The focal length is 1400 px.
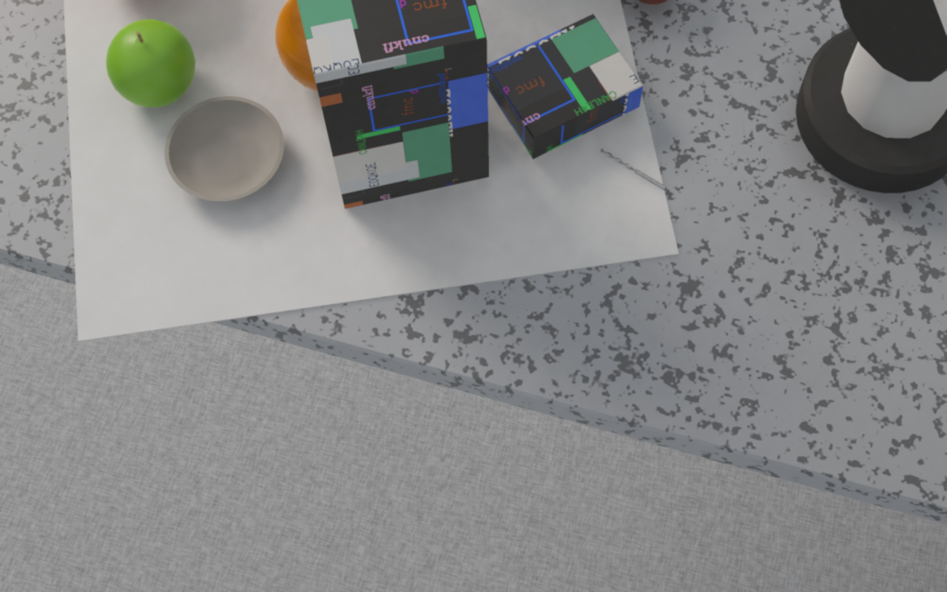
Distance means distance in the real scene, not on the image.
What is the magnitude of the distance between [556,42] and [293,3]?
18.3 centimetres

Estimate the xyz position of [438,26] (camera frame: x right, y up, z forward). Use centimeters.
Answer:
(-2.0, 15.6, 81.0)

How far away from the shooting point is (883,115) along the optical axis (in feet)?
2.998

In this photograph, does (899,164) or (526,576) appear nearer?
(899,164)

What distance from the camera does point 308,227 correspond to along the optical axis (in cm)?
95.2

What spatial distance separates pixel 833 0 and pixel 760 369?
295 mm

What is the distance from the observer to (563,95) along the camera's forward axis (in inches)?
37.59

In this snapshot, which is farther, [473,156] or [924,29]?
[473,156]

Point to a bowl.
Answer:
(224, 149)

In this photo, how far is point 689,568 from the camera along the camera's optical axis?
170.6 centimetres

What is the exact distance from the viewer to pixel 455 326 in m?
0.923

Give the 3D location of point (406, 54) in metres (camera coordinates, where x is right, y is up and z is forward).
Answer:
(-0.038, 0.139, 0.803)

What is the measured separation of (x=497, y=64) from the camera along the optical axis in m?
0.965

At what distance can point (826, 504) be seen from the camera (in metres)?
1.735

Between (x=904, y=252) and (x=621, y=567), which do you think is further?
(x=621, y=567)

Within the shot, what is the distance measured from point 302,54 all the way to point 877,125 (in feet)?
1.264

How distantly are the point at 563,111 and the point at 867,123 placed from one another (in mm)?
202

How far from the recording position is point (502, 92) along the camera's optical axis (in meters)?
0.959
